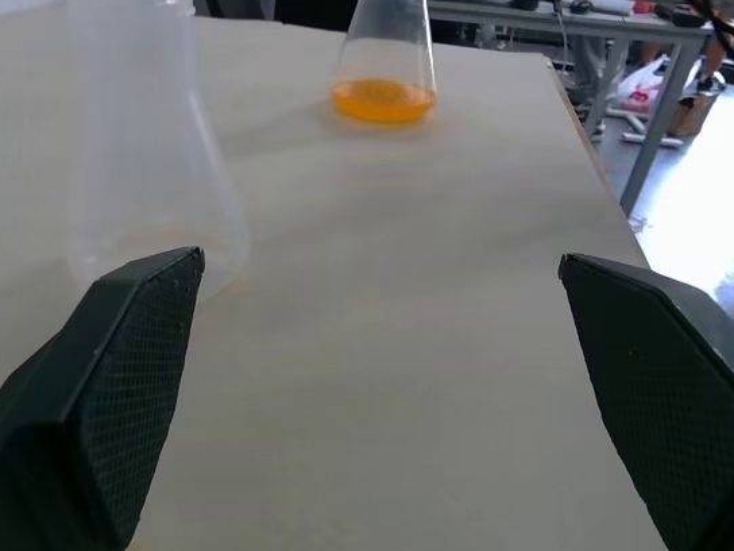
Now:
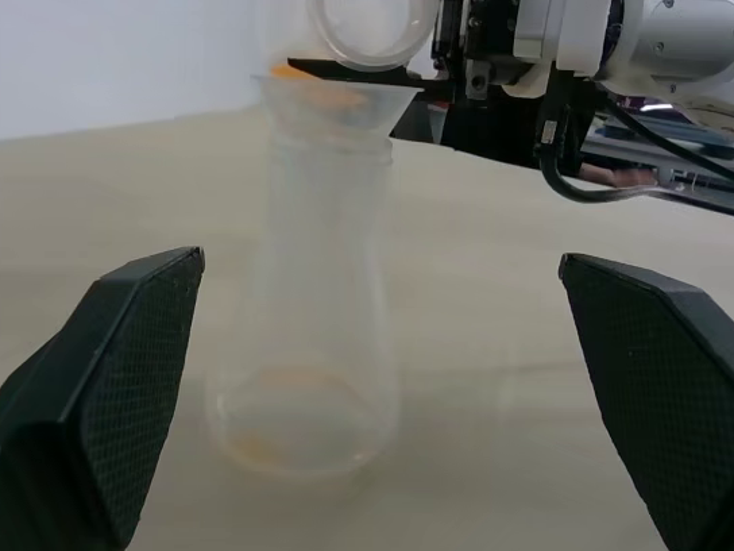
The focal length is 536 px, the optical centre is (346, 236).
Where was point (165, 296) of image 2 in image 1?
on the gripper
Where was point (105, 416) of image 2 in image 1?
on the gripper
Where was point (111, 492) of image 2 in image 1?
on the gripper
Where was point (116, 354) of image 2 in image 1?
on the gripper
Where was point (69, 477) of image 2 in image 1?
on the gripper
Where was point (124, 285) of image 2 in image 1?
on the gripper
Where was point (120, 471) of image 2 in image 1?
on the gripper
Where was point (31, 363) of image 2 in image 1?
on the gripper
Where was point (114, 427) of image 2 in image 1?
on the gripper
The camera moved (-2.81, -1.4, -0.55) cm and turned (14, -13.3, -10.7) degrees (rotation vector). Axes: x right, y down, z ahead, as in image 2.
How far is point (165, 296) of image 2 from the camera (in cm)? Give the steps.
Same point in image 1: it moves with the camera, so can't triangulate
Depth ~ 8.3 cm
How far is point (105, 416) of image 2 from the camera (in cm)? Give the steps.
Same point in image 1: it moves with the camera, so can't triangulate
Depth ~ 6.3 cm
